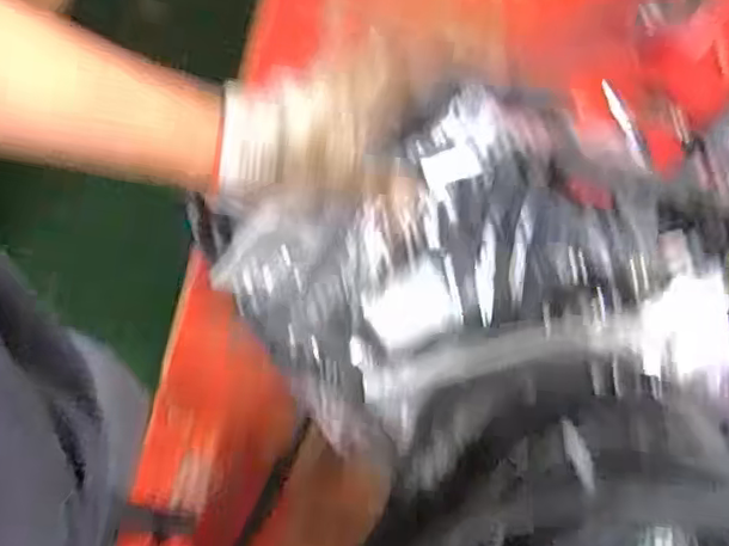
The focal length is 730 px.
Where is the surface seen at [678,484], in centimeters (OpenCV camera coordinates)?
(20.8, 14.0, 50.2)

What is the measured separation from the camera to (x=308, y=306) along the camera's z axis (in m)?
0.62

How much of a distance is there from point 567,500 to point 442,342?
0.15m

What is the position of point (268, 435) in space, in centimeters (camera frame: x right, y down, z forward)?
(-9.3, 15.6, 70.7)

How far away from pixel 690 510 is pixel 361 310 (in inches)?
10.94

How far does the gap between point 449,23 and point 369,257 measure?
1.470 feet

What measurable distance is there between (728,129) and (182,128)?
21.51 inches

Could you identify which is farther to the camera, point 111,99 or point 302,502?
point 302,502

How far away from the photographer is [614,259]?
0.64 meters

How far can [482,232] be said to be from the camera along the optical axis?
64.3 centimetres

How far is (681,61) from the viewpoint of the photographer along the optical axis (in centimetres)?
88.8

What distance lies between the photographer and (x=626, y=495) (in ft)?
1.65

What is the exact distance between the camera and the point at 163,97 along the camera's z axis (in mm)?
441

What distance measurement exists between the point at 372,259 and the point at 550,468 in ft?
0.72

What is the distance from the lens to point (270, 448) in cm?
70.1

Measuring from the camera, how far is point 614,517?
50.6 cm

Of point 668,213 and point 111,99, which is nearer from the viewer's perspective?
point 111,99

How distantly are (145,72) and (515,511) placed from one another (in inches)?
14.82

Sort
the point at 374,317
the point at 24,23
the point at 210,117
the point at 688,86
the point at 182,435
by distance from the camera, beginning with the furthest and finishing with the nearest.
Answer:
1. the point at 688,86
2. the point at 182,435
3. the point at 374,317
4. the point at 210,117
5. the point at 24,23

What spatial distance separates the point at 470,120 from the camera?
2.085 feet

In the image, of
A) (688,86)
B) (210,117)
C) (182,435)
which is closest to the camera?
(210,117)

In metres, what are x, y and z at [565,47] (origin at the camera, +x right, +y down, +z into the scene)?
(0.253, -0.284, 0.920)

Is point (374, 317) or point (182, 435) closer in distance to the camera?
point (374, 317)
